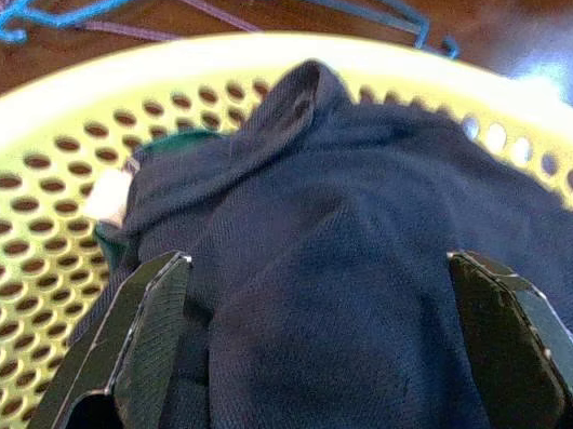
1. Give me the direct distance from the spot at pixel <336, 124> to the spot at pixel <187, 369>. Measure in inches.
4.2 in
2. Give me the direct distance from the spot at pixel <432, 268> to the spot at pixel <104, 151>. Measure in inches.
5.1 in
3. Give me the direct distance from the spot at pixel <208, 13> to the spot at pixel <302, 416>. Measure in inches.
13.9 in
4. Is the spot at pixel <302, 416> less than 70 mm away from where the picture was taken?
no
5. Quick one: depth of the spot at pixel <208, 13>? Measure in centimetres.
37.0 cm
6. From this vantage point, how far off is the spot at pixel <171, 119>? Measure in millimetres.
180 mm
